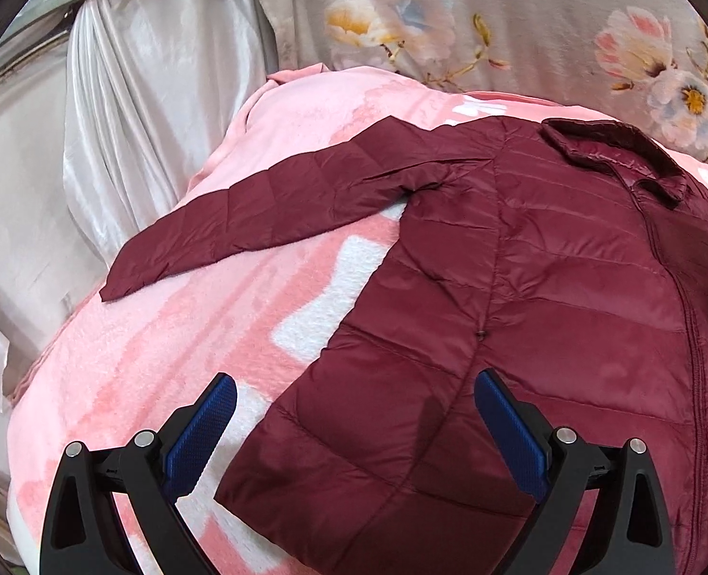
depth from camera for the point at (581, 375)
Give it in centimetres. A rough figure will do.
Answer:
12 centimetres
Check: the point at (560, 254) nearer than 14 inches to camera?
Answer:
yes
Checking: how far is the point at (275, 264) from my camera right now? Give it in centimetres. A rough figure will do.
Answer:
25 centimetres
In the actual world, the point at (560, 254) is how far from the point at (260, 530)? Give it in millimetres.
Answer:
258 millimetres
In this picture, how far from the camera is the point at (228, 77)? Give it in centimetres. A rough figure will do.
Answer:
42 centimetres
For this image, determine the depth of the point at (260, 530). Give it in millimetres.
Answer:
93 millimetres
